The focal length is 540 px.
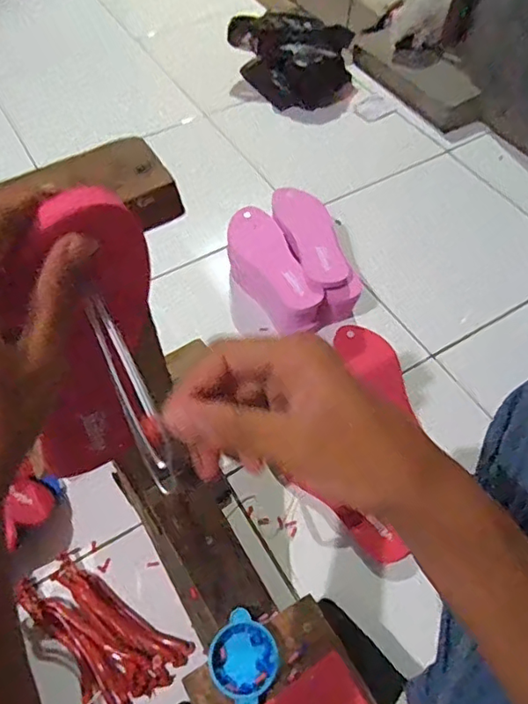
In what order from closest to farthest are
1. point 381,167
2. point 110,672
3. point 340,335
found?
point 110,672
point 340,335
point 381,167

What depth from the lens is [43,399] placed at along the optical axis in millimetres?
235

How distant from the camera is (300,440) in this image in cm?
24.6

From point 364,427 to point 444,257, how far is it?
967 millimetres

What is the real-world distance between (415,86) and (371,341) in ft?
2.415

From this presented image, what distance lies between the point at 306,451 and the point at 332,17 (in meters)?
1.775

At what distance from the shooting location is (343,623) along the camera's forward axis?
2.043 ft

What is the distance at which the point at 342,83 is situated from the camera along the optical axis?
4.141 feet

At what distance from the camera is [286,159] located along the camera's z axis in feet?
4.104

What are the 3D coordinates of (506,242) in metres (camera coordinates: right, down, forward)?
(0.477, -0.216, 1.067)

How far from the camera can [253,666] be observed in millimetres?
567

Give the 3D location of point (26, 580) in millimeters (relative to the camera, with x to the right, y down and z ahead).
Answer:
(-304, 293, 695)

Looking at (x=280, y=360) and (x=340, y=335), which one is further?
(x=340, y=335)

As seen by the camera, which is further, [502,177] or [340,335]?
[502,177]

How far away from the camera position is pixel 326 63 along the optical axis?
123.8 cm

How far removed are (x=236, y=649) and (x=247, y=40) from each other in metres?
1.221

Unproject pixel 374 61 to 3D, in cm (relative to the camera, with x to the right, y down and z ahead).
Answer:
(26.2, -69.1, 128.7)

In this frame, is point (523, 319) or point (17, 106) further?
point (17, 106)

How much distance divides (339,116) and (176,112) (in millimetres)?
372

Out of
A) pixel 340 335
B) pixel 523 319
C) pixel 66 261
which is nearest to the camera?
pixel 66 261

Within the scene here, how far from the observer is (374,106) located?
124.9 centimetres

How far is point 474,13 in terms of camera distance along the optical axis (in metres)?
1.132
